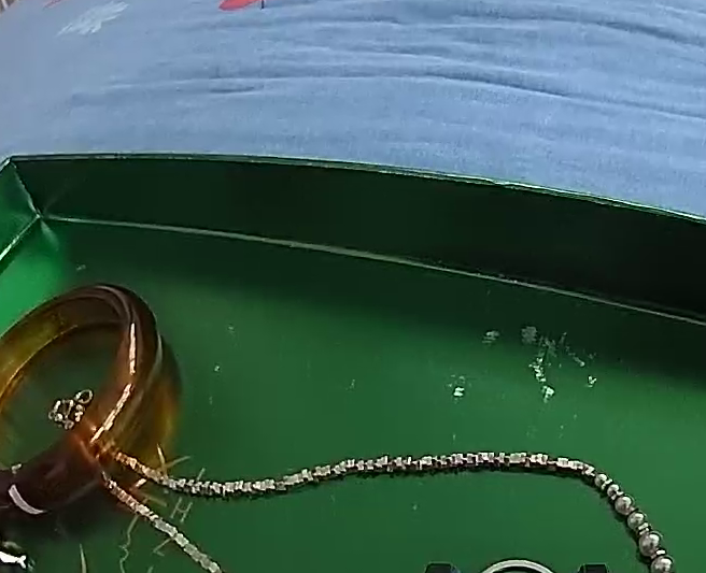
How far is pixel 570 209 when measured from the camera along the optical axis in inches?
5.98

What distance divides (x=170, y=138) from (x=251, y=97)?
0.041 m

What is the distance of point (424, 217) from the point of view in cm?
17.6

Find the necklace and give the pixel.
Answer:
(395, 464)

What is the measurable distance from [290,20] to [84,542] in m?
0.307

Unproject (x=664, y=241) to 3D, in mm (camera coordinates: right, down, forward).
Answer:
(72, -12, 144)

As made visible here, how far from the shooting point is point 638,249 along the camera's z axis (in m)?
0.149

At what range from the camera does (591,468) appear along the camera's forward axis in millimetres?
131

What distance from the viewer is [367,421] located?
0.513 feet

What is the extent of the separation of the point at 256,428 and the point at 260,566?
0.037 metres

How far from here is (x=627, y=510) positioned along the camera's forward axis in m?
0.122

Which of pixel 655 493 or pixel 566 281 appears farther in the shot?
pixel 566 281

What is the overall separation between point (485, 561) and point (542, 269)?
77 mm

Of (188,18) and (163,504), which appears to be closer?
(163,504)

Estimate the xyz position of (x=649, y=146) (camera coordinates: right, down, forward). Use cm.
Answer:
(10.1, -5.3, 21.6)

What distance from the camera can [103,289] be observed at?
19.5cm

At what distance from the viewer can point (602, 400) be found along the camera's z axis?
0.144 metres

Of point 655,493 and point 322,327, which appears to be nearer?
point 655,493
